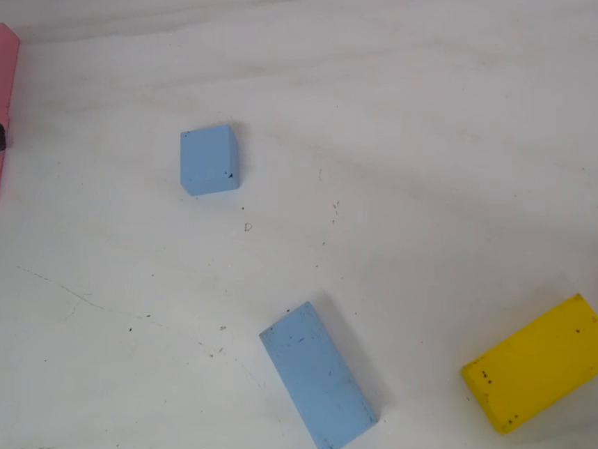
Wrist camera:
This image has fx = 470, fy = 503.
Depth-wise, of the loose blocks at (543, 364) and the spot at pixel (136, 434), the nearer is the loose blocks at (543, 364).
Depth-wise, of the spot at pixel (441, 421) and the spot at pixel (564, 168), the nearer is the spot at pixel (441, 421).
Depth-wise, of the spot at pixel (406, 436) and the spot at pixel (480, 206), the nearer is the spot at pixel (406, 436).
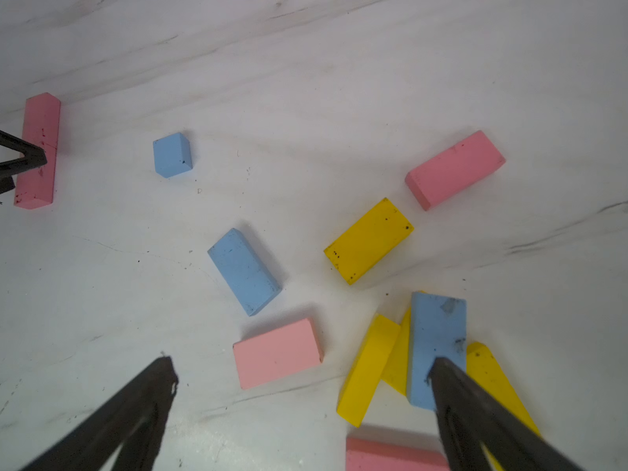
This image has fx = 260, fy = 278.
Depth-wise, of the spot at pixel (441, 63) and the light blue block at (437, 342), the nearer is the light blue block at (437, 342).
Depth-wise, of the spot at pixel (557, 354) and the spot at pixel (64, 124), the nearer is the spot at pixel (557, 354).
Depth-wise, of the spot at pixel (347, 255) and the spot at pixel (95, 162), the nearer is the spot at pixel (347, 255).
